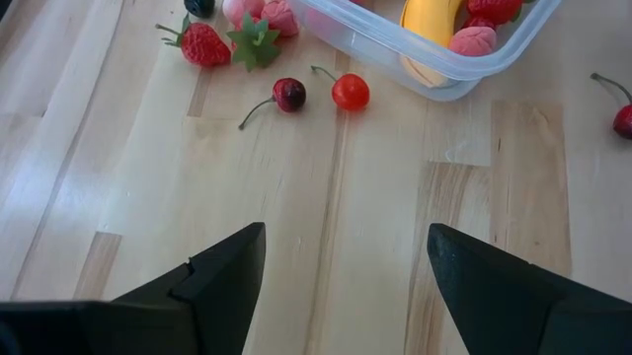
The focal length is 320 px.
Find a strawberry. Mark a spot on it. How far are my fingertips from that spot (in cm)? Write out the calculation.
Where the fingertips would meet: pixel (348, 235), depth ≈ 11.0 cm
Strawberry: pixel (198, 40), depth ≈ 23.4 cm
Ahead = object depth - fingertip depth = 23.4 - 11.0 = 12.4 cm
Right of the fingertips ≈ -9.9 cm
Down from the fingertips ≈ -12.2 cm
Straight-line distance = √(ahead² + right² + down²) = √(12.4² + (-9.9)² + (-12.2)²) = 20.0 cm
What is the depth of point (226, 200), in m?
0.220
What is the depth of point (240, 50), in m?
0.226
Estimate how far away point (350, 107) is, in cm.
21.6
